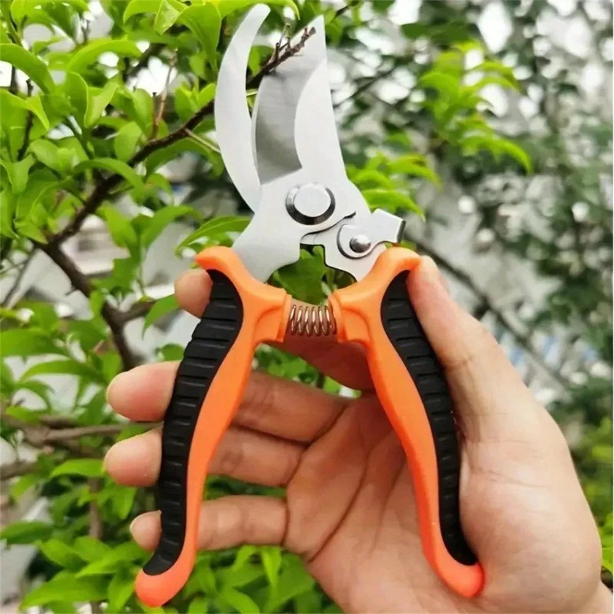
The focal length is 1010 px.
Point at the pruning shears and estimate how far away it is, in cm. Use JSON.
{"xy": [260, 310], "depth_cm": 30.9}
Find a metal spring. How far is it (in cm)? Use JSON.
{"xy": [312, 320], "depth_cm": 31.5}
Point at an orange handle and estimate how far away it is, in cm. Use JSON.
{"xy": [206, 409], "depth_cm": 30.5}
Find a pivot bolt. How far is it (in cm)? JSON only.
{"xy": [310, 204], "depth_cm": 32.0}
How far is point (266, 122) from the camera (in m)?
0.318
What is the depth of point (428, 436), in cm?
31.1
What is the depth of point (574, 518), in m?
0.333
